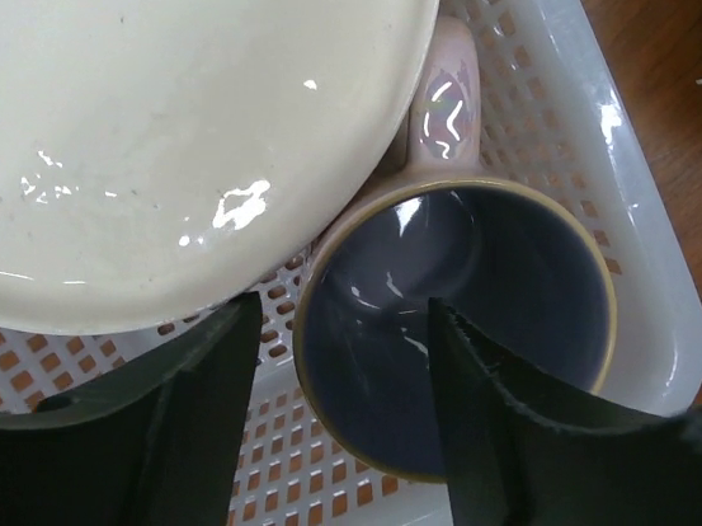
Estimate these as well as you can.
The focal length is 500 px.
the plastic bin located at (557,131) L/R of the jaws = right
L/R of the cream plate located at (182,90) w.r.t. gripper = left
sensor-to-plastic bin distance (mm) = 147
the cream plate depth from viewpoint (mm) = 135
